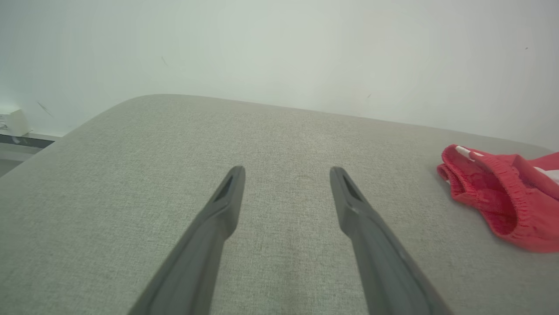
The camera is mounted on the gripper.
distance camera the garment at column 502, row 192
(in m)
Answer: Close to 0.222 meters.
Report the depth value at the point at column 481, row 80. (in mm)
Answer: The point at column 481, row 80 sits about 568 millimeters away.
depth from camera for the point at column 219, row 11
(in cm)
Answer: Depth: 50.6 centimeters.
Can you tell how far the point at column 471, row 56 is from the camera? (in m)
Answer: Close to 0.536 meters.
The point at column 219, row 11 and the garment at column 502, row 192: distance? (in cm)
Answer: About 63.4 centimeters apart.
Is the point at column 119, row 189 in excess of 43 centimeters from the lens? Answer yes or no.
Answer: No
